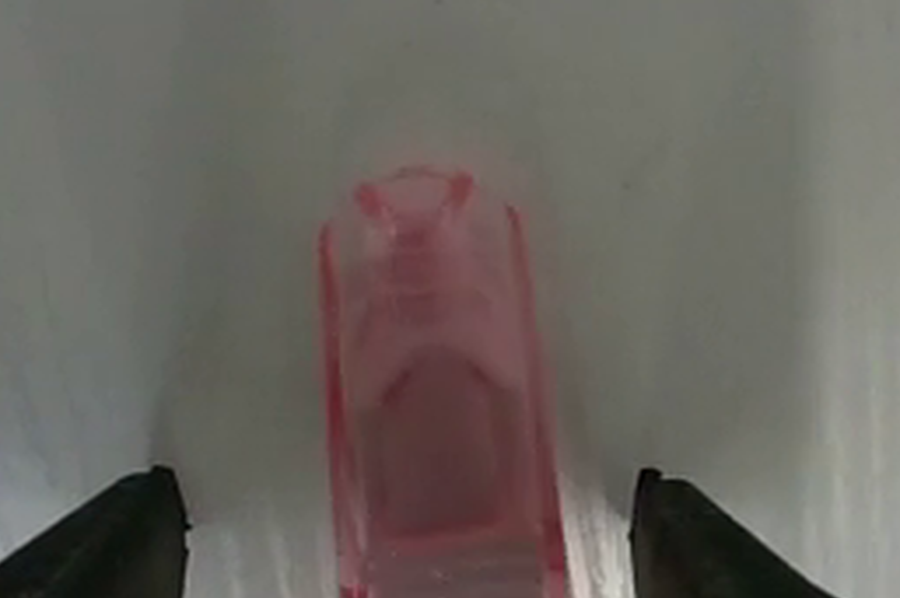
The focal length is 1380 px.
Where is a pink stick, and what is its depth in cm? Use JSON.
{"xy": [446, 543], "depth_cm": 14.2}
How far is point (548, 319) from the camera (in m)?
0.145
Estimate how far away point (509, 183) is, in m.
0.139
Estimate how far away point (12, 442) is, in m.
0.148
